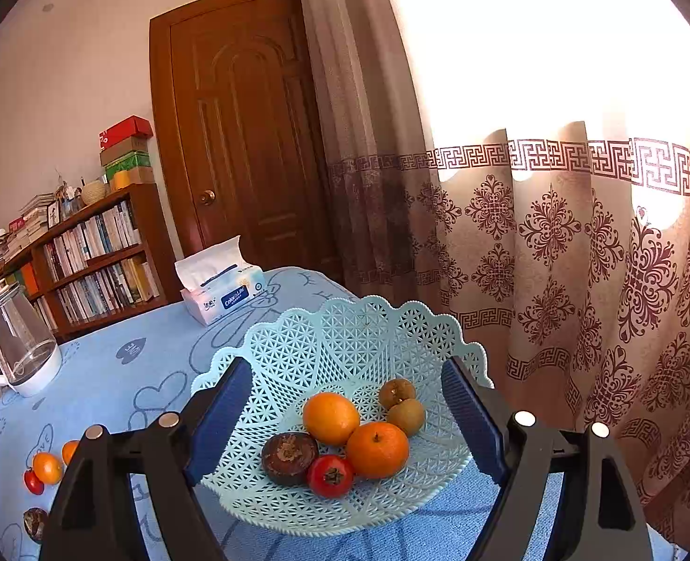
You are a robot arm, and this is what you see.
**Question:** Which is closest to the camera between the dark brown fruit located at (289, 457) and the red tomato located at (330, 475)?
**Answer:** red tomato

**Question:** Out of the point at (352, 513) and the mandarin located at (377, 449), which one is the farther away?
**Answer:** mandarin located at (377, 449)

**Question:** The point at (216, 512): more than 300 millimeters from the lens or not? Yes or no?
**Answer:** no

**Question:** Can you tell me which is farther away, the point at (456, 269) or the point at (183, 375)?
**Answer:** point at (456, 269)

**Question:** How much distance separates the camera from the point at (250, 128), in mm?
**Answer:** 1164

